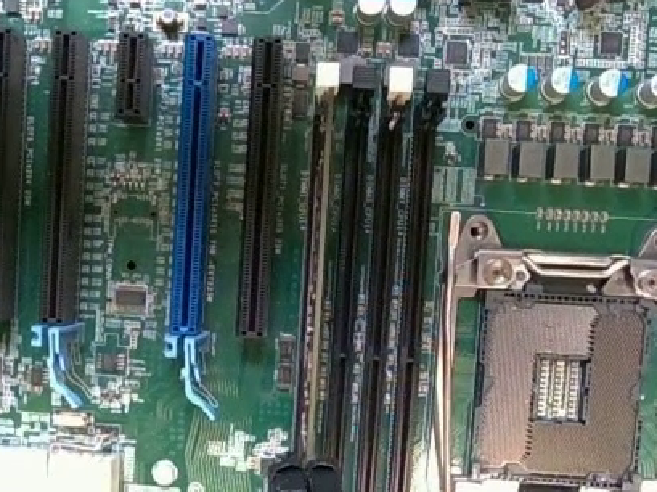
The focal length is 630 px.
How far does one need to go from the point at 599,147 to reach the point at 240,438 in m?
0.14

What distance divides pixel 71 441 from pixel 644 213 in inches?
7.65

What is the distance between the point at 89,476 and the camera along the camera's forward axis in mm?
185

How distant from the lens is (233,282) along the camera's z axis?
199 mm

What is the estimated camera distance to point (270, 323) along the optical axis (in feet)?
0.65

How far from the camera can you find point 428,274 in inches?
7.92

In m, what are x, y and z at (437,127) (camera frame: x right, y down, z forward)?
(0.032, -0.035, 0.198)

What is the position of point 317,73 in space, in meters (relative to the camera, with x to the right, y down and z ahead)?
(-0.004, -0.053, 0.203)

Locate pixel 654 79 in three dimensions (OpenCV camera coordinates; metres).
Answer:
(0.095, -0.048, 0.201)

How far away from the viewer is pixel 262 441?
0.20m

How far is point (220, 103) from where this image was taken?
0.660 feet

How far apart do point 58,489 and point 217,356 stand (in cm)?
6.5

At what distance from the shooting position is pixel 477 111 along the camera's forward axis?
0.674ft

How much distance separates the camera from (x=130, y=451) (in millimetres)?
194

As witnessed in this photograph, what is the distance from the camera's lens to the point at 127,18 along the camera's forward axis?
201 millimetres

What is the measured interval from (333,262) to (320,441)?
5.6 centimetres

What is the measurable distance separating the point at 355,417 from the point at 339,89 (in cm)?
10.1

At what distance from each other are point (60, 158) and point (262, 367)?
3.57 inches
